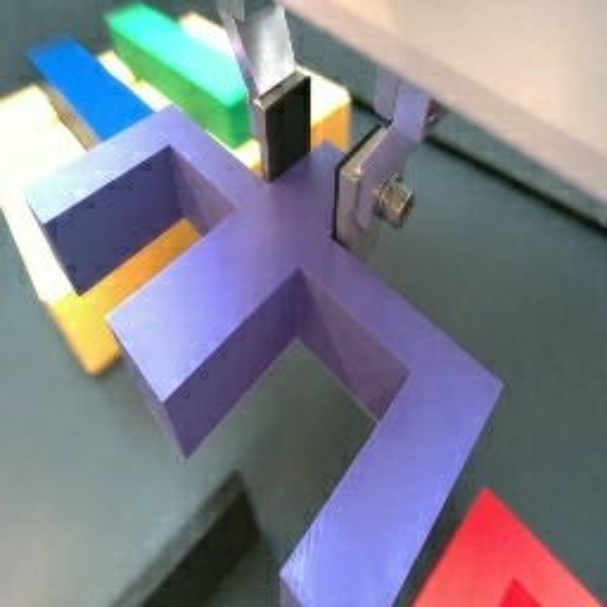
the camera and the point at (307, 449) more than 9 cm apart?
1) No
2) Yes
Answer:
2
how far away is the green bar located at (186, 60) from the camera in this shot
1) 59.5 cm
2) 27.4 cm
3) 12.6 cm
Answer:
2
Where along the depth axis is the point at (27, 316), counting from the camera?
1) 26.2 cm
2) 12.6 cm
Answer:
1
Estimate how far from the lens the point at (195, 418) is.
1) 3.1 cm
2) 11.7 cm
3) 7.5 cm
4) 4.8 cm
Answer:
2
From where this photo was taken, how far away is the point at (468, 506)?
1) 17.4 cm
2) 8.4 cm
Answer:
1
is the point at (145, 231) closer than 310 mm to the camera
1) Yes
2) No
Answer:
1
